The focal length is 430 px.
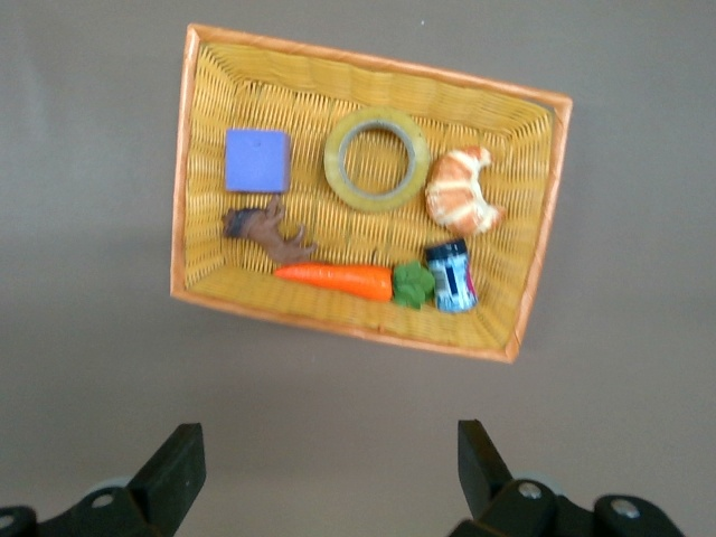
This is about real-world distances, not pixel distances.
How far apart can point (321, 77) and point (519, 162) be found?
0.769ft

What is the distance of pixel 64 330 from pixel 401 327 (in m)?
0.430

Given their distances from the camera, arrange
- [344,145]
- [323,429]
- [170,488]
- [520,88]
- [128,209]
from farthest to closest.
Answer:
1. [323,429]
2. [128,209]
3. [344,145]
4. [520,88]
5. [170,488]

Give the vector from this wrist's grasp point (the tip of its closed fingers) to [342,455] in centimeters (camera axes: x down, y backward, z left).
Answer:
(18.5, -40.4, 1.3)

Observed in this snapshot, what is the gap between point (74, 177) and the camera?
516 millimetres

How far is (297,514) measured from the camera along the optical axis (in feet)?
1.920

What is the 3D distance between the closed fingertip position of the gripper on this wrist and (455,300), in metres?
0.345

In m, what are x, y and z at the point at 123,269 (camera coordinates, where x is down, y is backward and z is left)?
(-0.002, -0.534, 0.294)

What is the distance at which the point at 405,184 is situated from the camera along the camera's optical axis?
0.465 metres

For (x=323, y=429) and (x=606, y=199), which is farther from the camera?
(x=323, y=429)

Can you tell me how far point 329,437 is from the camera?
1.851ft

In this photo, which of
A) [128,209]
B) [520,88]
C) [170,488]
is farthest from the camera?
[128,209]

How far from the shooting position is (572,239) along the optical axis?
1.675ft

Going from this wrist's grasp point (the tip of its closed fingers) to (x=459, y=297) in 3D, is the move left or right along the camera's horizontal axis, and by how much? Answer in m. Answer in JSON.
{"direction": "right", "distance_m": 0.121}

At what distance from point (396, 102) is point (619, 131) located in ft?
0.840

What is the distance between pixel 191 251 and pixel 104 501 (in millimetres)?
401

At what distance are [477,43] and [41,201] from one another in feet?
1.791

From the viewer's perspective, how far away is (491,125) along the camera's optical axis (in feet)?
1.573

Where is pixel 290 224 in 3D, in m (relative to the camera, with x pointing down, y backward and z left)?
(-0.055, -0.514, 0.083)

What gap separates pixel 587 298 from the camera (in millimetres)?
522

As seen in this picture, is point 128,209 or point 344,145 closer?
point 344,145

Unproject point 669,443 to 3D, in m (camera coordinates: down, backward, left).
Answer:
(0.223, -0.552, -0.398)

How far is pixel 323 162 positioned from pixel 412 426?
349 millimetres

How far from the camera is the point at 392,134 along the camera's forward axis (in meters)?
0.494

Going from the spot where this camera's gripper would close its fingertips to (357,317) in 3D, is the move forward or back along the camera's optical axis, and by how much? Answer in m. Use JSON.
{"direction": "forward", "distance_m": 0.324}

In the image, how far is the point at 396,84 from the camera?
44.4 cm

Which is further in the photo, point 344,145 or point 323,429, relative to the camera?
point 323,429
